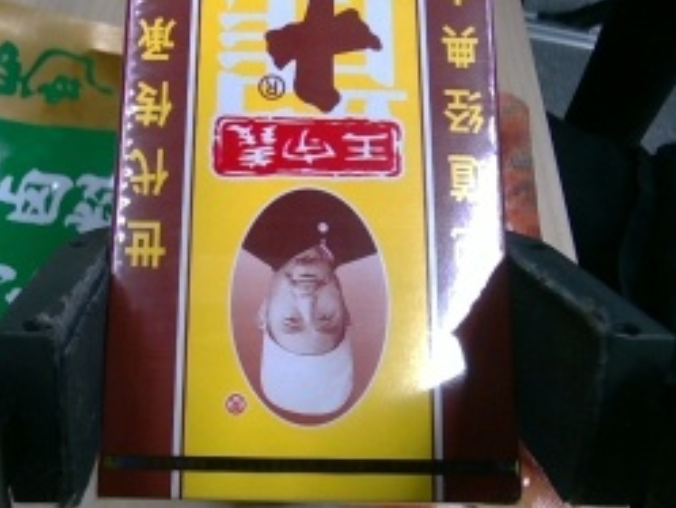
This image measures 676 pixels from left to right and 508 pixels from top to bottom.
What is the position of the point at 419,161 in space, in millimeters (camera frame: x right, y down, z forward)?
(11, -13, 87)

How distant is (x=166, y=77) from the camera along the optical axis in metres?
0.084

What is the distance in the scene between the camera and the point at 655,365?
0.070 meters

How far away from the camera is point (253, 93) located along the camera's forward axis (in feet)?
0.280

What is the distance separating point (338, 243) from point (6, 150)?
14.7cm

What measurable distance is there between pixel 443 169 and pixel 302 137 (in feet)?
0.068

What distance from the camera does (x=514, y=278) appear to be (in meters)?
0.085

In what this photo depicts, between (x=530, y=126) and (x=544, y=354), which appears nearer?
(x=544, y=354)

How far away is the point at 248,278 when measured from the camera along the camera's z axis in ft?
0.266

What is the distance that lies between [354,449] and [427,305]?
0.022m

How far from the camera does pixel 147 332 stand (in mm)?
78

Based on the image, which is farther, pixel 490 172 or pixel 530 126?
pixel 530 126

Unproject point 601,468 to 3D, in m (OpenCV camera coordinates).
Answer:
(0.030, 0.025, 0.074)

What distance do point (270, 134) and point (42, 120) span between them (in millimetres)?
139

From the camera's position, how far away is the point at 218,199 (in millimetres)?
82

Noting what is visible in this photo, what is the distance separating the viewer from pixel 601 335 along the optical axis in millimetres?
70

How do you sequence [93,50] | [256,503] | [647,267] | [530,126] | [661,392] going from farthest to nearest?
[647,267] > [530,126] > [93,50] > [256,503] > [661,392]

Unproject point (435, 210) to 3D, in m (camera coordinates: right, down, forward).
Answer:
(0.013, -0.006, 0.086)

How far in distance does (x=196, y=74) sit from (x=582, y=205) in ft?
0.894

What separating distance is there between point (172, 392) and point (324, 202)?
33 millimetres

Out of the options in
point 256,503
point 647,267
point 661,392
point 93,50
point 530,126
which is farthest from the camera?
point 647,267

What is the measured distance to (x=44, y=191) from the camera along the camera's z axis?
171mm

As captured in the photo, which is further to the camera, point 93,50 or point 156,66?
point 93,50
